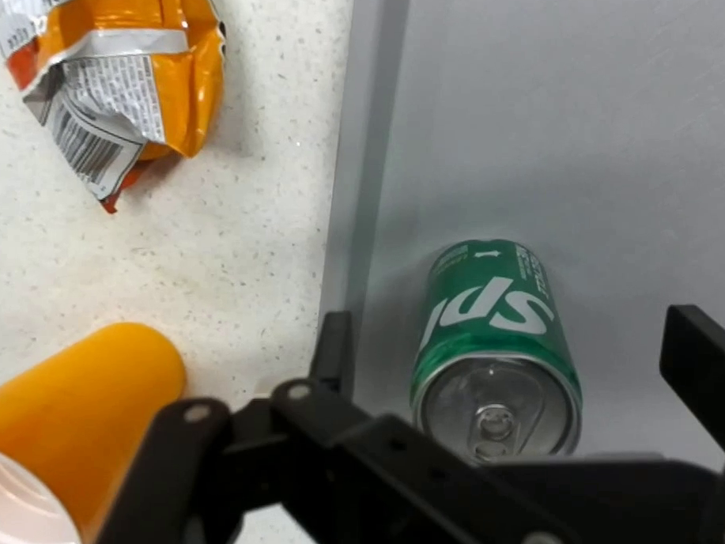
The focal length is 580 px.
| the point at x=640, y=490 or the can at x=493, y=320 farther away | can at x=493, y=320 |
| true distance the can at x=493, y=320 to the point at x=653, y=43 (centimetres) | 14 |
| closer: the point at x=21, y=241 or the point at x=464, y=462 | point at x=464, y=462 |
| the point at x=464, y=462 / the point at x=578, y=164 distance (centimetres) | 20 |
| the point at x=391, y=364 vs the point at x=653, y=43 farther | point at x=391, y=364 |
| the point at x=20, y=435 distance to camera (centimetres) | 22 |
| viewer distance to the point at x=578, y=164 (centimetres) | 25 |
